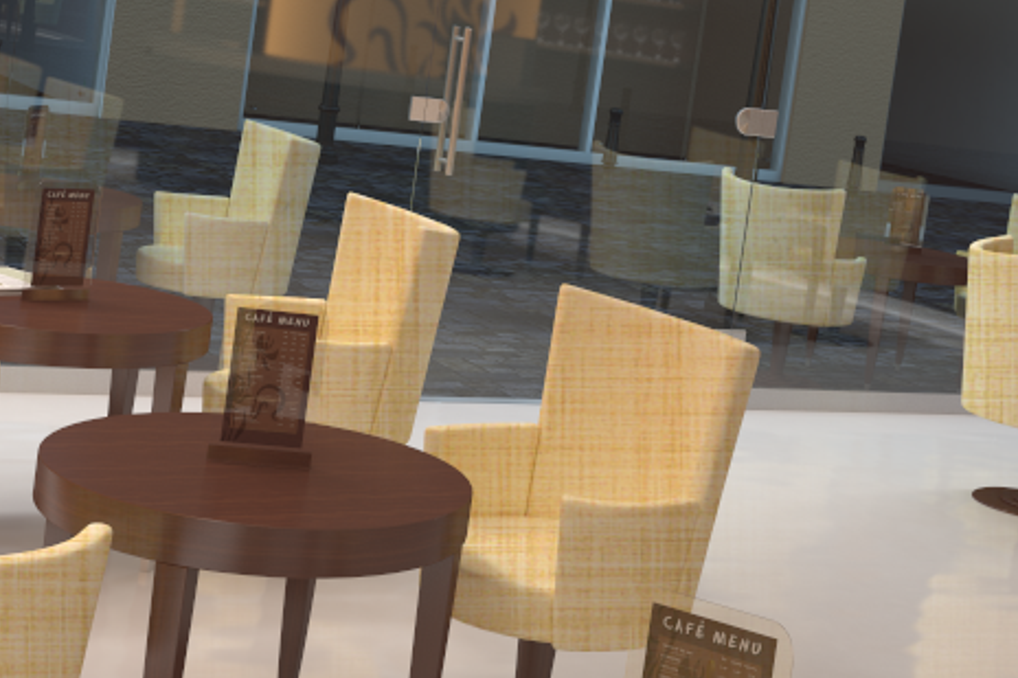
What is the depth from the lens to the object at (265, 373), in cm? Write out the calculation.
Opposite edges: (272, 300), (262, 461)
True span across the line of sight ≈ 32.9 cm
Apparent span = sqrt((272 - 262)^2 + (461 - 300)^2) = 161 px
Focal length ≈ 1950 px
Distance = focal length * true span / apparent span = 1950 * 32.9 / 161 = 398.5 cm
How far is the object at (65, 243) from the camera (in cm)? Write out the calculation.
Opposite edges: (68, 186), (53, 301)
True span across the line of sight ≈ 32.4 cm
Apparent span = sqrt((68 - 53)^2 + (301 - 186)^2) = 116 px
Distance = focal length * true span / apparent span = 1950 * 32.4 / 116 = 544.7 cm
